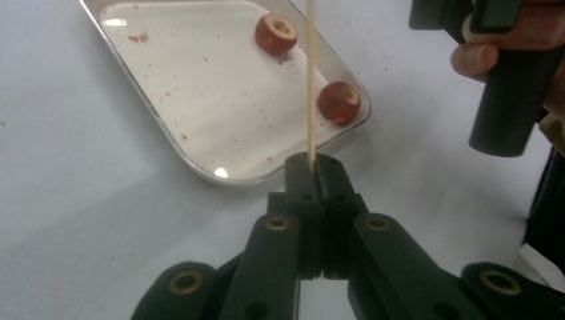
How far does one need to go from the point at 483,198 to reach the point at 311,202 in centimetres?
24.8

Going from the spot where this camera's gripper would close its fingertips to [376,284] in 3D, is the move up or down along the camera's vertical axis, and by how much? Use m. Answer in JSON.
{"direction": "down", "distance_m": 0.017}

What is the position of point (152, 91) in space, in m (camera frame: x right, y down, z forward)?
(-0.069, -0.037, 0.154)

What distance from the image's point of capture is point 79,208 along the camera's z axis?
11.5 centimetres

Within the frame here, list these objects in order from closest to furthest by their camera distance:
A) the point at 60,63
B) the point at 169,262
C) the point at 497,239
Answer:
the point at 169,262 < the point at 60,63 < the point at 497,239

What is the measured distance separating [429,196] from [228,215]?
161mm

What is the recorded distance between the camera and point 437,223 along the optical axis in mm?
210

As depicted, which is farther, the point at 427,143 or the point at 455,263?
the point at 427,143

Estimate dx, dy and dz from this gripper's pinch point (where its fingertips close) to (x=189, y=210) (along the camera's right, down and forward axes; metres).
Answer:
(-0.053, 0.016, 0.021)

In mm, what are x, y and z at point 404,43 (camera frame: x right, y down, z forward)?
(147, -141, 348)

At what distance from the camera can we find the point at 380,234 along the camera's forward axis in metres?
0.066

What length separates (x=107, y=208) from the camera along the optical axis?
0.119m

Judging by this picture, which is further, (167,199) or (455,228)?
(455,228)

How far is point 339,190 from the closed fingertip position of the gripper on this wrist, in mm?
30

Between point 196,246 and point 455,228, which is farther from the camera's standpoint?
point 455,228

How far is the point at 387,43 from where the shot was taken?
12.75 inches

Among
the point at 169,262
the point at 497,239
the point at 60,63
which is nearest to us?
the point at 169,262

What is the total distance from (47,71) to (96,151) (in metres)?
0.048

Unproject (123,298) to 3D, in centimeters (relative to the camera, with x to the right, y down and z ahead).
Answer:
(-5.9, 5.1, 10.7)

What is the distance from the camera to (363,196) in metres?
0.189

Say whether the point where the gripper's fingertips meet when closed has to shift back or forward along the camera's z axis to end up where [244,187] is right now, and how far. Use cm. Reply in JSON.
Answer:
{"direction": "forward", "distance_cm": 3.9}

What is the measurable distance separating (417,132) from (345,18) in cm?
14.7

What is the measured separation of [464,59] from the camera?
0.502ft

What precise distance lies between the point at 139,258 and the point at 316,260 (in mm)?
78

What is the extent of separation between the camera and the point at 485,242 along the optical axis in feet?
0.740

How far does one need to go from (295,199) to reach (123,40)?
0.146 m

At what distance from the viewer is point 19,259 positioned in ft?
0.327
